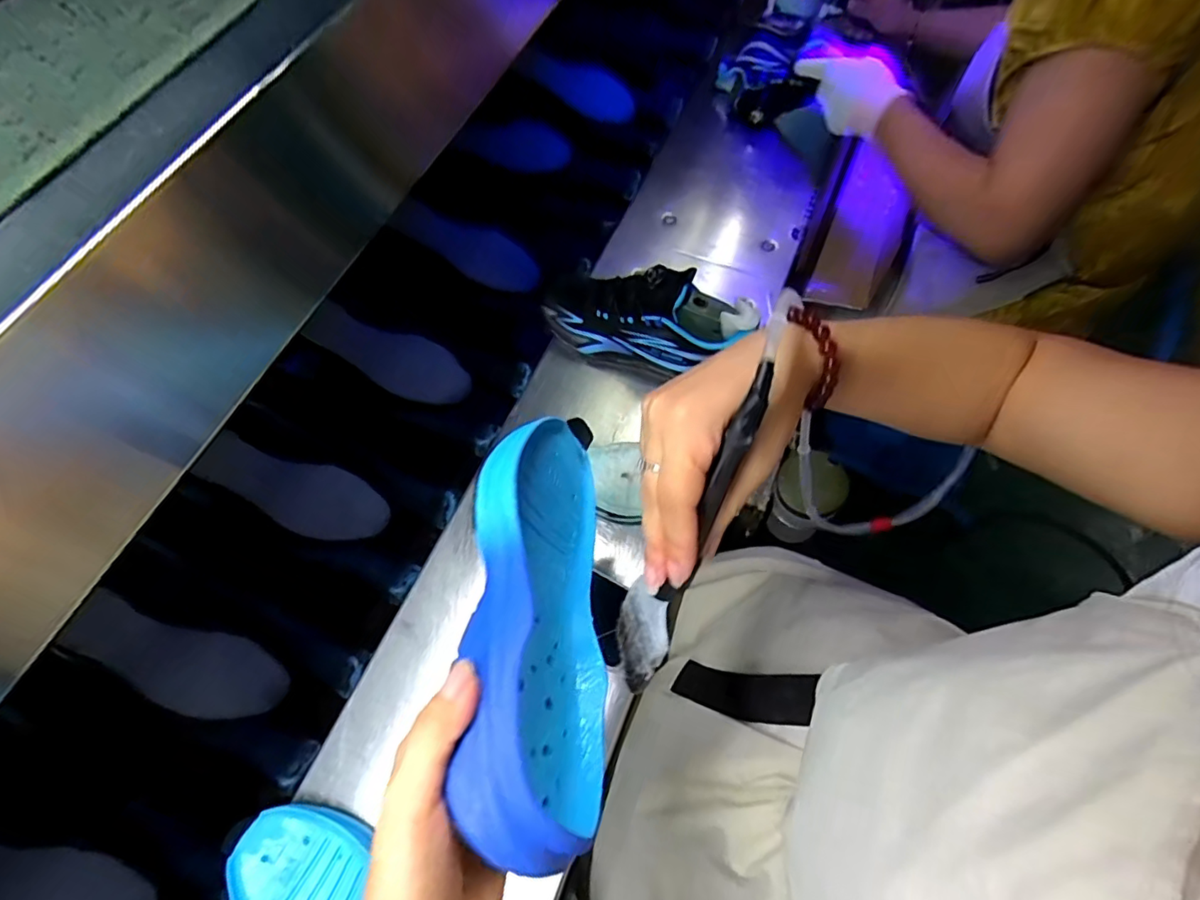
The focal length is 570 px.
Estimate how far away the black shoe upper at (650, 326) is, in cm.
63.0
